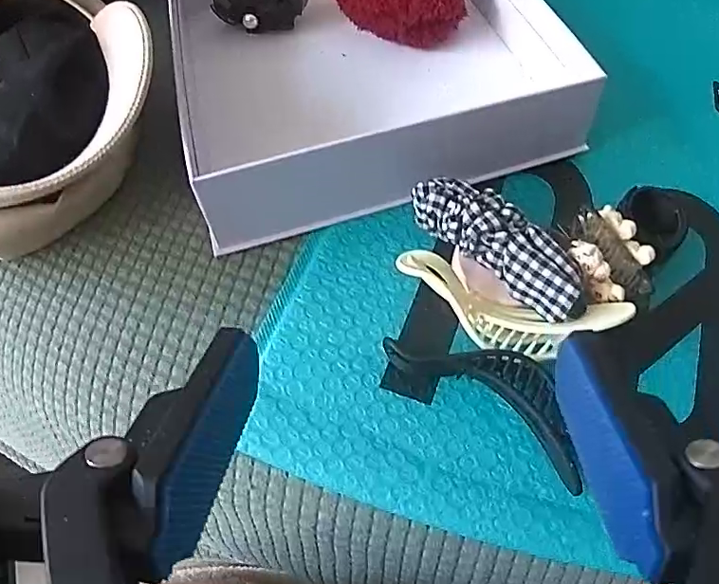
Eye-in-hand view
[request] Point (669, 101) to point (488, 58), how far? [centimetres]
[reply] 13.7 cm
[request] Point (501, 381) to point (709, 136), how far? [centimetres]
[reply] 24.4 cm
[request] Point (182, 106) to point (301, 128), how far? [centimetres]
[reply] 8.6 cm
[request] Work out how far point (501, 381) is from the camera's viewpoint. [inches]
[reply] 10.1 in
